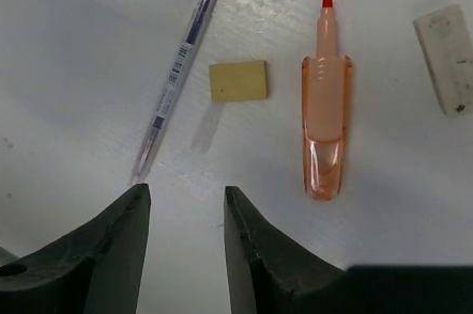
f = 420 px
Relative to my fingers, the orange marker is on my right.
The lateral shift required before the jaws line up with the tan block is 2.6 cm to the right.
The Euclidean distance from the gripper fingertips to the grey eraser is 15.9 cm.
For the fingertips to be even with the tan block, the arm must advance 10.0 cm.
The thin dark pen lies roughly 12.6 cm from the fingertips.
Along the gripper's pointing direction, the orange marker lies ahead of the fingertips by 8.4 cm.
